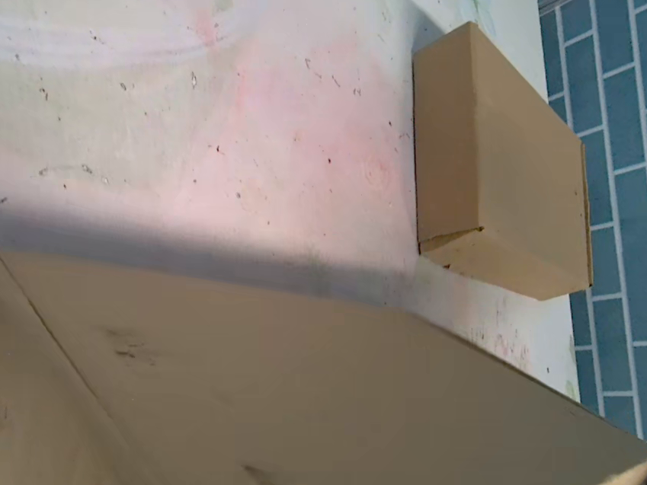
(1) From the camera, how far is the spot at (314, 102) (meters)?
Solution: Close to 0.383 m.
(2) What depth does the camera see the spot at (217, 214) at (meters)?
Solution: Its depth is about 0.291 m.
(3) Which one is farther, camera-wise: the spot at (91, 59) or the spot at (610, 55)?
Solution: The spot at (610, 55).
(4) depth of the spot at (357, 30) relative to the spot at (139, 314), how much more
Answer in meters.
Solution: Roughly 0.285 m farther from the camera.
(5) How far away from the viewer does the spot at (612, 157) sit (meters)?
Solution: Roughly 0.815 m from the viewpoint.
